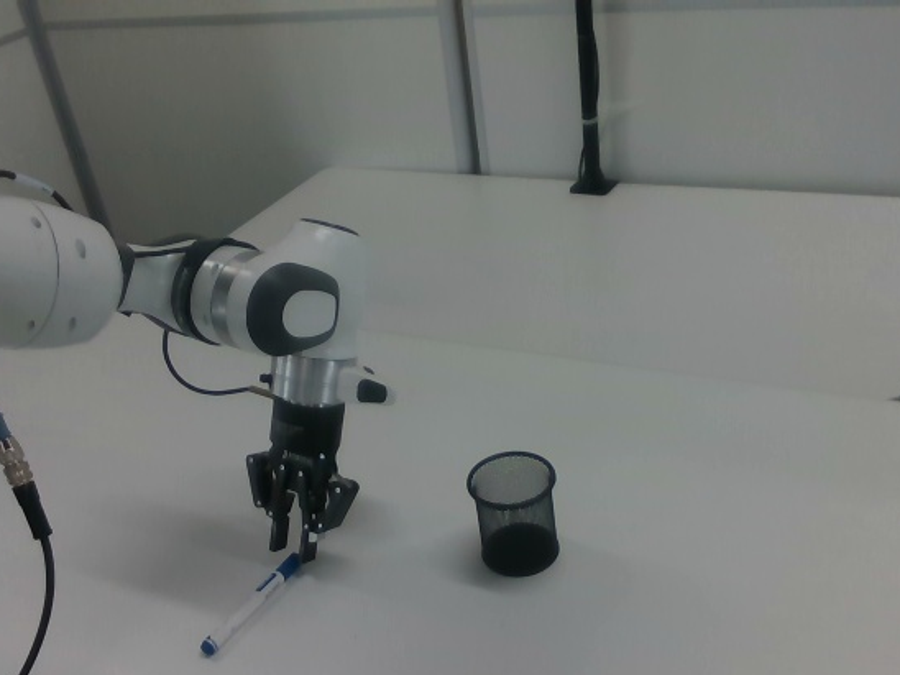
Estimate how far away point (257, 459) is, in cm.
108.2
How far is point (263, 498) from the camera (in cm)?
108.2
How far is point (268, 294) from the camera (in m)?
0.899
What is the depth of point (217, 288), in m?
0.913
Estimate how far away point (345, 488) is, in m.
1.026
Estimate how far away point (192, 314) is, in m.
0.937
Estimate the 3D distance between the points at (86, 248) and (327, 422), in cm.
35.9
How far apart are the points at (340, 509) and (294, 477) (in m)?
0.062
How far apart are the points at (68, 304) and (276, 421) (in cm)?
34.1
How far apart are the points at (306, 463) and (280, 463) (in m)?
0.030
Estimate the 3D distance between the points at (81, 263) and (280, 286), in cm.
21.9
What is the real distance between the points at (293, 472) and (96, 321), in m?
0.355
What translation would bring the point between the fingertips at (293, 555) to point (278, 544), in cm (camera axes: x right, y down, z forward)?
-1.7, -1.2, 0.3
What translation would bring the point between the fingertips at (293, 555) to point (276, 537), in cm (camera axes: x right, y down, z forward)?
-1.8, -2.0, -0.2
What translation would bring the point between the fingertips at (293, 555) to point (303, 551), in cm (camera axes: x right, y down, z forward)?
1.4, -0.9, -2.3
